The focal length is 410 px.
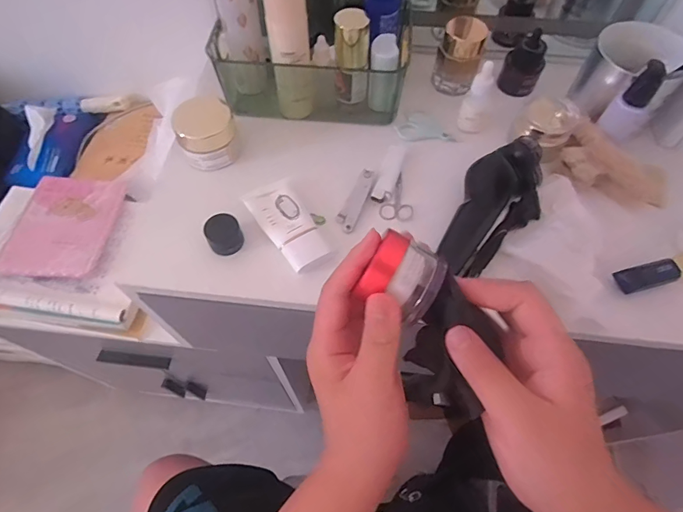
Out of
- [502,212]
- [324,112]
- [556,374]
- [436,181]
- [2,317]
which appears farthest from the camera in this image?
[2,317]

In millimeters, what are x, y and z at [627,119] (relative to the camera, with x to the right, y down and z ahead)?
(294, -140, 421)

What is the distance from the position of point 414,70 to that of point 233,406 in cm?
81.5

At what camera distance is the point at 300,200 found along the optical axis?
428mm

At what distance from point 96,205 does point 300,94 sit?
14.11 inches

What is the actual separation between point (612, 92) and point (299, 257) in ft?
1.258

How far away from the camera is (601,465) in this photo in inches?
8.68

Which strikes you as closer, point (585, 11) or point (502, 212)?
point (502, 212)

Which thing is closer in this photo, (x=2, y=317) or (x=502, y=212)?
(x=502, y=212)

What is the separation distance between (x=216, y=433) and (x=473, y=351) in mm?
867

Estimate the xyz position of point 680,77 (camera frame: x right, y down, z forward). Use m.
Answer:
(0.350, -0.184, 0.424)

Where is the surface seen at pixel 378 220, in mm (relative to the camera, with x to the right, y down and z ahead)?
(39, -37, 429)

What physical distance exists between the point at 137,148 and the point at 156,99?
8.7 cm

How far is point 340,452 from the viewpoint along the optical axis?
0.244 meters

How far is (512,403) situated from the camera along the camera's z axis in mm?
220

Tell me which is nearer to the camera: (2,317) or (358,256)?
(358,256)

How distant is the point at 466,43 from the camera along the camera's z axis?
474mm

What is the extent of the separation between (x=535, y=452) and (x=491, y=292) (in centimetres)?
8.8

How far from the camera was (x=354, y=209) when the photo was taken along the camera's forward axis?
16.82 inches

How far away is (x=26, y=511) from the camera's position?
3.252 feet

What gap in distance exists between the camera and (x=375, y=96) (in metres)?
0.464

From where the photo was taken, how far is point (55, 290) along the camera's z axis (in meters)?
0.544

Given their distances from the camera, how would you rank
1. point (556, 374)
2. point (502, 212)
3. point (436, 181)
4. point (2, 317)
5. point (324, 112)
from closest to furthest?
point (556, 374) → point (502, 212) → point (436, 181) → point (324, 112) → point (2, 317)
